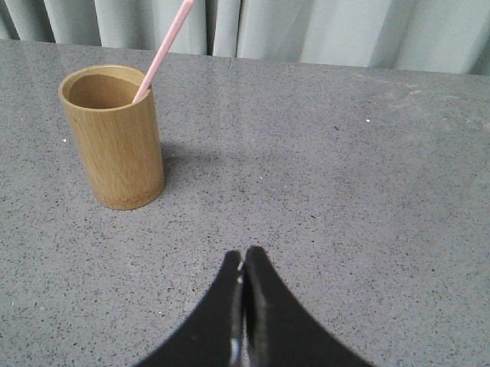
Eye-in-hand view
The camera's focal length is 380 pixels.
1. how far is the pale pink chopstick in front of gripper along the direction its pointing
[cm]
Approximately 24.3 cm
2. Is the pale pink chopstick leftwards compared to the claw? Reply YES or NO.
YES
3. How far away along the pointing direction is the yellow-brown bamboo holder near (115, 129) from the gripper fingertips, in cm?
Approximately 22.3 cm
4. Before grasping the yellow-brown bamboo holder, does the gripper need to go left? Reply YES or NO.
YES
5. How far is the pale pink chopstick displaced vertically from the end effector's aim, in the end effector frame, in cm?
Up 4.5 cm
